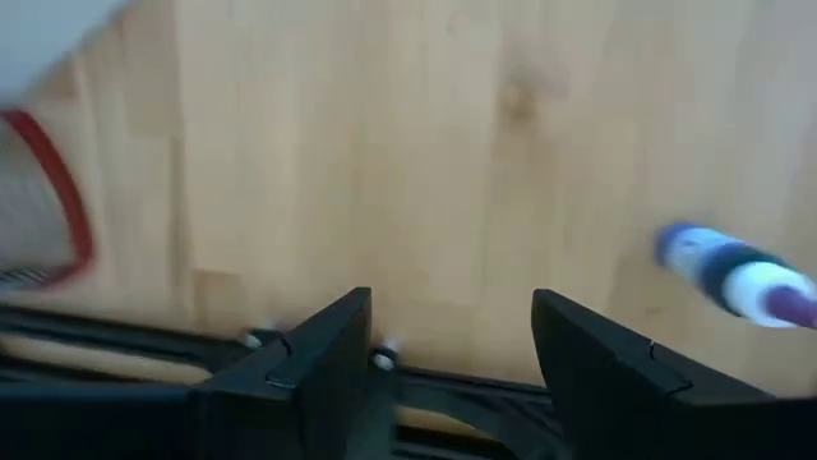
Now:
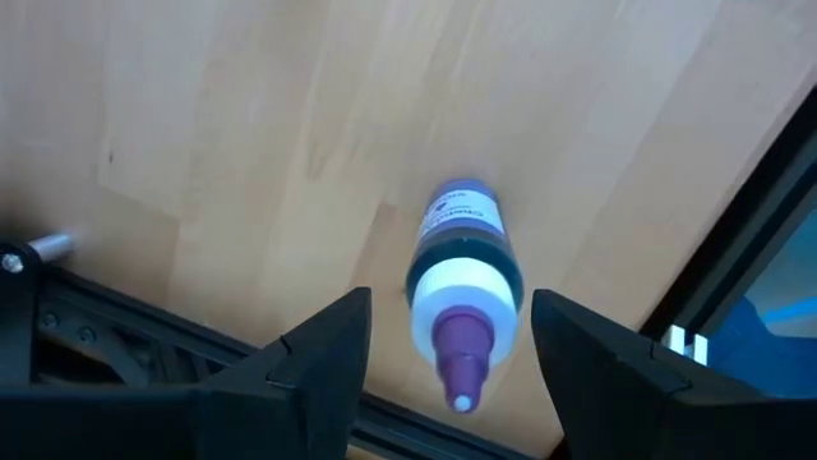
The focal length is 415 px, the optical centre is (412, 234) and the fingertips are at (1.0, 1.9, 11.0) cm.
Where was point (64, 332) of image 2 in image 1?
[420, 404]
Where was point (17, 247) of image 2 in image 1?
[381, 350]
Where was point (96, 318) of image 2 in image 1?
[440, 389]
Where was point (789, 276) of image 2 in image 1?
out of view
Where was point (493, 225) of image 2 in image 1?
[738, 241]
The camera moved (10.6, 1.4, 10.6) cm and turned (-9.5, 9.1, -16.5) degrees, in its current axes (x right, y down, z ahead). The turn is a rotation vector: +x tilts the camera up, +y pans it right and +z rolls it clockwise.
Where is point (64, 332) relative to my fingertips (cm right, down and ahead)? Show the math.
Same point in image 1: (420, 404)
Lens distortion: small
Without the rotation = (420, 404) rotated by (9.5, -9.1, 16.5) degrees = (318, 317)
Shift in x = 318 - 64 = 254 px
Pixels from centre = 318 - 412 = -94 px
Depth = (focal length · move right - pixels from centre · move ahead) / shift = (415 · 10.6 - (-94) · 10.6) / 254 = (4399 - (-996.4)) / 254 = 5395.4 / 254 = 21.2 cm
Right of the camera ≈ -18.0 cm
Down from the camera ≈ 5.1 cm
From the fingertips = (right, down, depth) - fingertips = (-18.0, 5.1, 21.2) - (1.0, 1.9, 11.0) = (-19.0, 3.2, 10.2) cm
Between the fingers? no
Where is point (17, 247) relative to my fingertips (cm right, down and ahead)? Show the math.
Same point in image 1: (381, 350)
Lens distortion: small
Without the rotation = (381, 350) rotated by (9.5, -9.1, 16.5) degrees = (294, 259)
Shift in x = 294 - 17 = 277 px
Pixels from centre = 294 - 412 = -118 px
Depth = (focal length · move right - pixels from centre · move ahead) / shift = (415 · 10.6 - (-118) · 10.6) / 277 = (4399 - (-1250.8)) / 277 = 5649.8 / 277 = 20.4 cm
Right of the camera ≈ -19.7 cm
Down from the camera ≈ 0.7 cm
From the fingertips = (right, down, depth) - fingertips = (-19.7, 0.7, 20.4) - (1.0, 1.9, 11.0) = (-20.7, -1.2, 9.4) cm
Between the fingers? no
